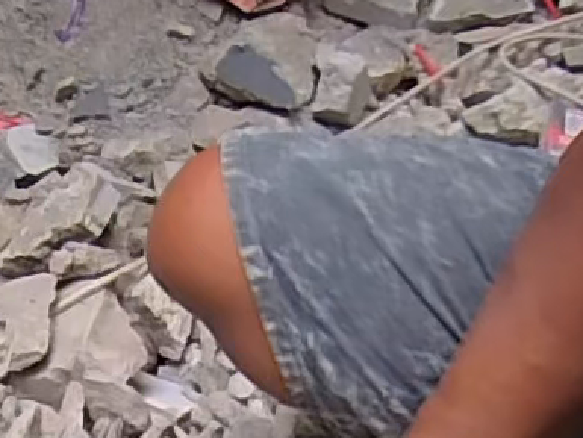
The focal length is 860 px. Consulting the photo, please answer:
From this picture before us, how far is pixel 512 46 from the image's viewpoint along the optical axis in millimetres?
1100

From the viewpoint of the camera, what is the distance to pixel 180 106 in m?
1.031

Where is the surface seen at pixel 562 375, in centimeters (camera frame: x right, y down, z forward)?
(12.5, 7.1, 42.1)

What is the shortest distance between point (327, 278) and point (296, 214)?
38 millimetres

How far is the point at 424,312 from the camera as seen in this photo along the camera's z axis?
18.34 inches

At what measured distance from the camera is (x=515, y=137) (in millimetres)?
982

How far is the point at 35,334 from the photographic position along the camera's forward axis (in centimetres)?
73.8

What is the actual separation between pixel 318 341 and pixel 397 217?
0.078m

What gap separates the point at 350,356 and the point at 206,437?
0.356m

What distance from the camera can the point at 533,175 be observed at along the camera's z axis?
0.485m

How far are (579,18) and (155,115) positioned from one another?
1.854 ft

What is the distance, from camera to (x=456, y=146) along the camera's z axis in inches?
20.07

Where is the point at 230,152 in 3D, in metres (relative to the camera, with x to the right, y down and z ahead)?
(-0.035, -0.039, 0.499)

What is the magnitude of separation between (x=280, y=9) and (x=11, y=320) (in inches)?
22.51

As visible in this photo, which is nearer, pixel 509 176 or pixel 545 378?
pixel 545 378

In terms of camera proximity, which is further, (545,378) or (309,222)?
(309,222)

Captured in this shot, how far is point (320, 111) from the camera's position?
1.016 meters

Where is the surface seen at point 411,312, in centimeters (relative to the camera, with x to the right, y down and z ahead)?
(6.2, 4.8, 46.6)

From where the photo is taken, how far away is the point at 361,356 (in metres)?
0.470
